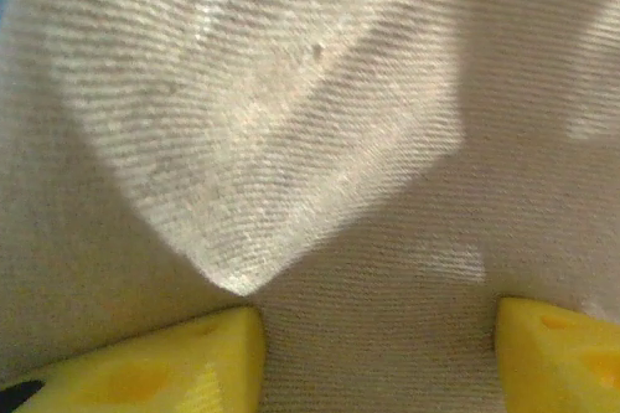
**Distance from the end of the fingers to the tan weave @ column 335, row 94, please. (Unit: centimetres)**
4.8 cm

